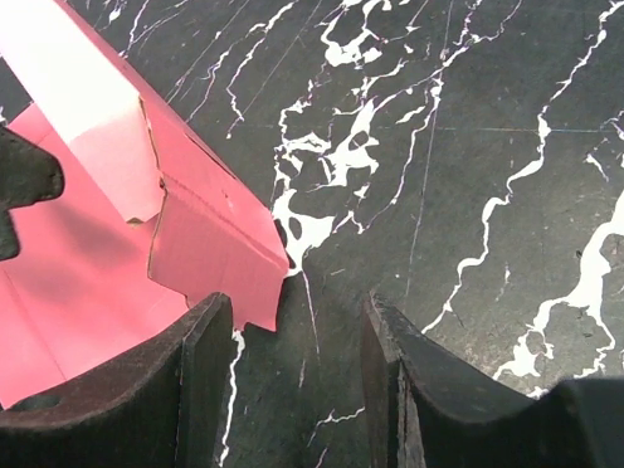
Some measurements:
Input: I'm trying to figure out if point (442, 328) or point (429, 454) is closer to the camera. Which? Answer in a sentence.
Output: From the camera's viewpoint, the closer of point (442, 328) and point (429, 454) is point (429, 454).
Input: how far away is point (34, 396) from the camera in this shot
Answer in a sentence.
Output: The depth at point (34, 396) is 7.8 cm.
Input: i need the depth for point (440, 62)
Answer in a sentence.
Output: Point (440, 62) has a depth from the camera of 21.9 cm.
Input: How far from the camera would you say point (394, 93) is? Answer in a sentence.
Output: The depth at point (394, 93) is 22.0 cm.
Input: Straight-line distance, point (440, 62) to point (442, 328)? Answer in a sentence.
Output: Measured point to point, point (440, 62) and point (442, 328) are 10.8 cm apart.
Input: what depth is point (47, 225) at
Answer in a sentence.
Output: In this image, the depth of point (47, 225) is roughly 24.7 cm.
